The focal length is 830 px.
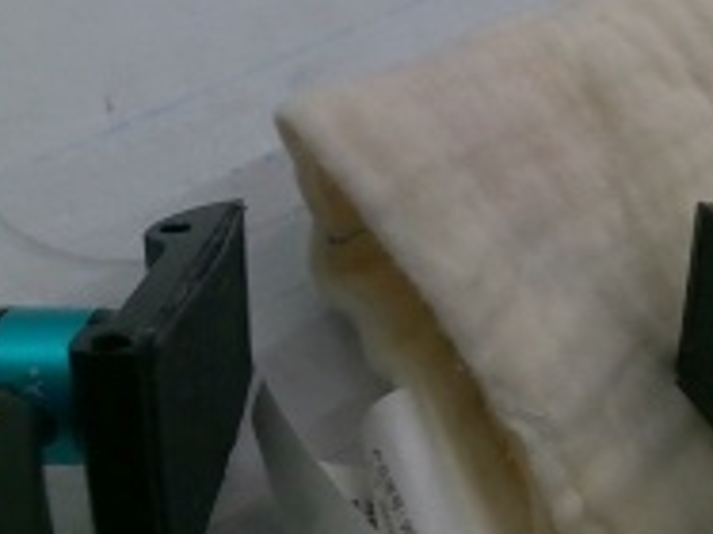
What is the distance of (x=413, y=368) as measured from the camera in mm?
91

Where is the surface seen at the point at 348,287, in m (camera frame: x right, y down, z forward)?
(-0.001, 0.002, 0.098)

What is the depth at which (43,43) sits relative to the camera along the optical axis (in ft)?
0.418

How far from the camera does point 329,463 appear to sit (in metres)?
0.093

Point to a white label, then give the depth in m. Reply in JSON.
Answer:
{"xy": [390, 520], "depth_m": 0.084}

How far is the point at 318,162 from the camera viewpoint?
96mm

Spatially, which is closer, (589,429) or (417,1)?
(589,429)

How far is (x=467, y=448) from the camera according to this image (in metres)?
0.087

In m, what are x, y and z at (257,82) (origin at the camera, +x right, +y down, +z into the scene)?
(-0.015, -0.029, 0.127)

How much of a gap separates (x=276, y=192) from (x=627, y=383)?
0.182 ft

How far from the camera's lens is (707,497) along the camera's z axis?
0.286 ft

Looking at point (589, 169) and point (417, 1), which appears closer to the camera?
point (589, 169)

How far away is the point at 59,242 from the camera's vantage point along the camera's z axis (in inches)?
4.51

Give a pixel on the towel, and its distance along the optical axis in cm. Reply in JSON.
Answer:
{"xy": [646, 242], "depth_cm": 9.8}

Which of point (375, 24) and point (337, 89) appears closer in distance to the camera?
point (337, 89)

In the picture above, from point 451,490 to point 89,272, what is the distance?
58mm

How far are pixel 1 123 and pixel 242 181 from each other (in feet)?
0.119

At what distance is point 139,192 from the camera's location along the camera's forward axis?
0.118m
